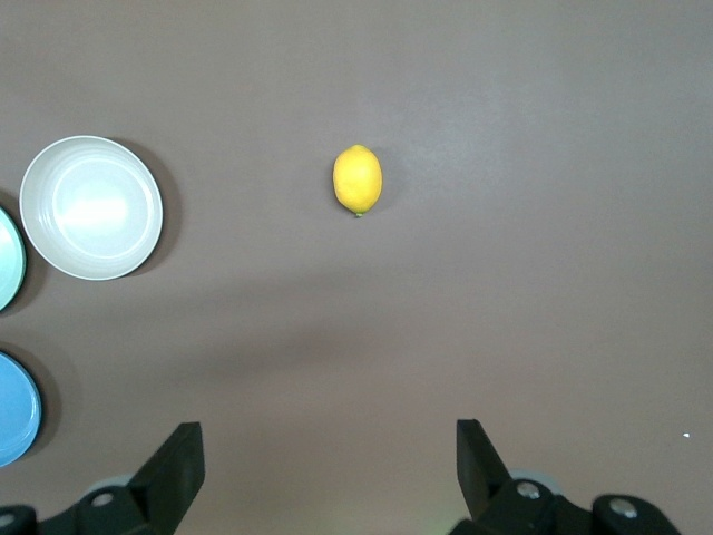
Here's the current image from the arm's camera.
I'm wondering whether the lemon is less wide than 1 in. no
